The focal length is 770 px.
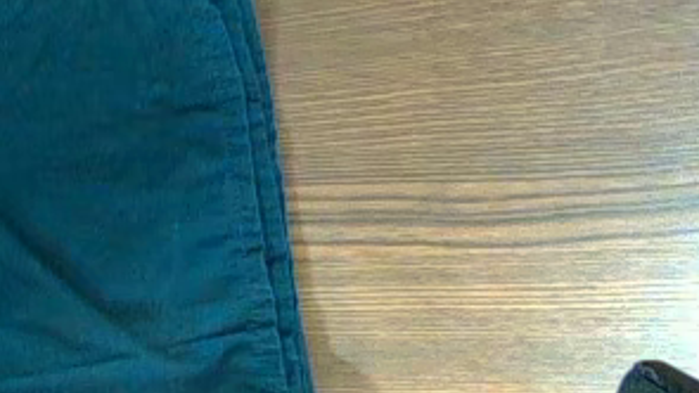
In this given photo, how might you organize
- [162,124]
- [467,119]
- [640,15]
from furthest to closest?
[162,124] > [467,119] > [640,15]

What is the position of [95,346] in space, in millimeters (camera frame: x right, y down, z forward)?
(-129, 76, 387)

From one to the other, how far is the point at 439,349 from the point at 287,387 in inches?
2.93

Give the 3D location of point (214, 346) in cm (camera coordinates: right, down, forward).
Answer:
(-6.6, 7.2, 37.5)

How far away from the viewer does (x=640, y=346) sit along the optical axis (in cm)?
33.6

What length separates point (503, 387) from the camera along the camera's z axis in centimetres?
35.3

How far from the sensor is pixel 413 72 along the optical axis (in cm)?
33.0

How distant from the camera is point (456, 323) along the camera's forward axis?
13.83 inches

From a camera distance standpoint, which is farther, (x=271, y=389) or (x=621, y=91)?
(x=271, y=389)

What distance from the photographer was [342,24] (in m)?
0.332

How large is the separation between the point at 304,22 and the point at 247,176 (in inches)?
2.96

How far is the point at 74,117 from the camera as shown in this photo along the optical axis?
0.366 meters

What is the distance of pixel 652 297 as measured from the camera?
331 millimetres

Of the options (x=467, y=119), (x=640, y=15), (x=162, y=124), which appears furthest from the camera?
(x=162, y=124)

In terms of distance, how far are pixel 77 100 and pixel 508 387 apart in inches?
9.40

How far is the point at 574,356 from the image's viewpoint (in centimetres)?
34.3

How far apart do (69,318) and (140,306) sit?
0.042 m

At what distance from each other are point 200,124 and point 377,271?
105 mm

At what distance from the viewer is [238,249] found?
0.362 metres

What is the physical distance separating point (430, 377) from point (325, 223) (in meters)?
0.082

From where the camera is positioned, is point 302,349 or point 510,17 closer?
point 510,17

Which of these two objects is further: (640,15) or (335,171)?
(335,171)

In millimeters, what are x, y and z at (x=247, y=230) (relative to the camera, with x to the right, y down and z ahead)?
(-48, 16, 359)
